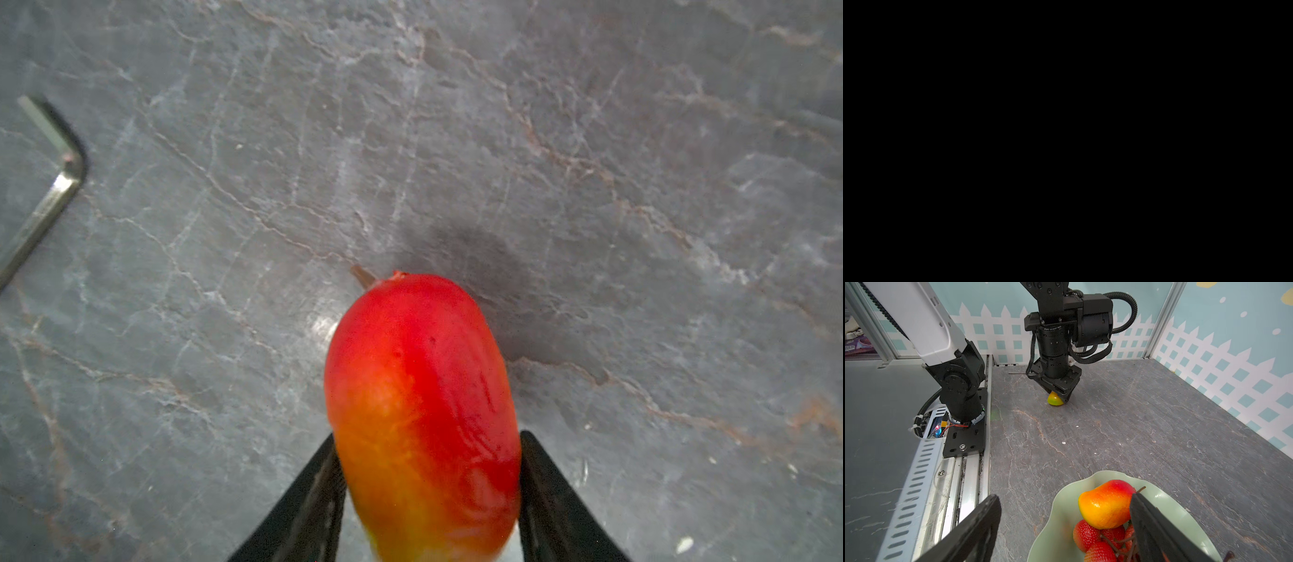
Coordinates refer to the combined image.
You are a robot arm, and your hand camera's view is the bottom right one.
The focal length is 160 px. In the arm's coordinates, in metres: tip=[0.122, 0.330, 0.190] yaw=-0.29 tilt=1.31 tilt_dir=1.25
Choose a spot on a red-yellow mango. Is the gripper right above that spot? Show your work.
Red-yellow mango: at (1105, 506)
Going straight down, the gripper lands at: (1050, 552)
Error right in the picture ≈ 0.066 m
Error up in the picture ≈ 0.038 m
Picture right, in the arm's axes = (cos(yaw), sin(yaw)) = (cos(-0.29), sin(-0.29)) = (0.958, -0.286)
Picture up, in the arm's axes = (-sin(yaw), cos(yaw)) = (0.286, 0.958)
Move = error right × picture right + error up × picture up = 0.066 × (0.958, -0.286) + 0.038 × (0.286, 0.958) = (0.074, 0.018) m
Target = tip + move = (0.122, 0.330) + (0.074, 0.018) = (0.196, 0.348) m
Distance to move = √(0.074² + 0.018²) = 0.076 m
Lined up (within 0.02 m)? 0.076 ≥ 0.02, so no
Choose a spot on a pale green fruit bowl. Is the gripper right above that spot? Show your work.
Pale green fruit bowl: at (1064, 512)
Going straight down, the gripper lands at: (1050, 552)
Error right in the picture ≈ 0.016 m
Error up in the picture ≈ 0.042 m
Picture right, in the arm's axes = (cos(yaw), sin(yaw)) = (cos(-0.29), sin(-0.29)) = (0.958, -0.286)
Picture up, in the arm's axes = (-sin(yaw), cos(yaw)) = (0.286, 0.958)
Move = error right × picture right + error up × picture up = 0.016 × (0.958, -0.286) + 0.042 × (0.286, 0.958) = (0.027, 0.036) m
Target = tip + move = (0.122, 0.330) + (0.027, 0.036) = (0.149, 0.366) m
Distance to move = √(0.027² + 0.036²) = 0.045 m
Lined up (within 0.02 m)? 0.045 ≥ 0.02, so no
